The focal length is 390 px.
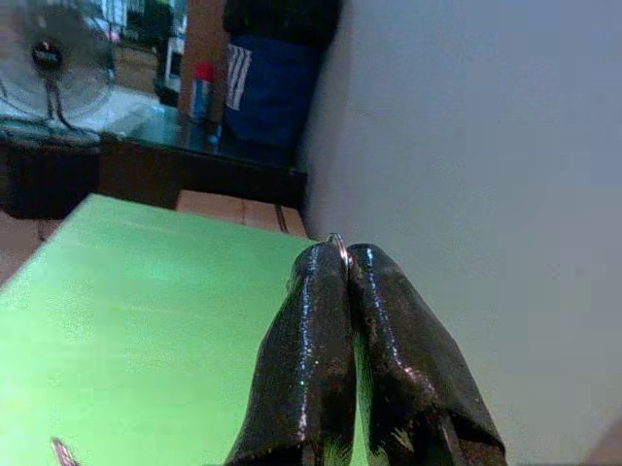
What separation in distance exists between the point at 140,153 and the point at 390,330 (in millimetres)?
994

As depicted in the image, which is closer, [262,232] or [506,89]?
[506,89]

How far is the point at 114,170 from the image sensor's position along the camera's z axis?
3.120 feet

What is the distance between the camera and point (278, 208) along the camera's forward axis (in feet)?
3.443

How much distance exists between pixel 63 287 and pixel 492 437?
0.486 metres

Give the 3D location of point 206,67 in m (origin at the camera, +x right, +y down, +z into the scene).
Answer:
(-0.319, -0.502, 1.204)

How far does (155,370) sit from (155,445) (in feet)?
0.251

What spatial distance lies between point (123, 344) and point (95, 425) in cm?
9.1

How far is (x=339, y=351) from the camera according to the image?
2.45 inches

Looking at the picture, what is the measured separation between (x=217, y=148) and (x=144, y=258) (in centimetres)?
57.6

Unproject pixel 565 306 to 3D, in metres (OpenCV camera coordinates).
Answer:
(0.189, 0.056, 0.292)

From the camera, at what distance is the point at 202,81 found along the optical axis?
1.210m

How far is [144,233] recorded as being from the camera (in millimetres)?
582

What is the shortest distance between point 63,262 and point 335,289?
0.503m

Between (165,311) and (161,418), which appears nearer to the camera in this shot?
(161,418)

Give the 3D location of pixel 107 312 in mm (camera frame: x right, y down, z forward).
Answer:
(-219, 87, 425)

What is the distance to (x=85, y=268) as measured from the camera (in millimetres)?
477

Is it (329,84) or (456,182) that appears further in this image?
(329,84)

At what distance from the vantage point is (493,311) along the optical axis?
0.361m

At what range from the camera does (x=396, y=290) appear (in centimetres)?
7.3

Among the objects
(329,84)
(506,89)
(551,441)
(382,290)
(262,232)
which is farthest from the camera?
(329,84)

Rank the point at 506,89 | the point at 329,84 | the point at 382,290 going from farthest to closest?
the point at 329,84 → the point at 506,89 → the point at 382,290

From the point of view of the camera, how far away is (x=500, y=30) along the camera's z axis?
0.404 metres
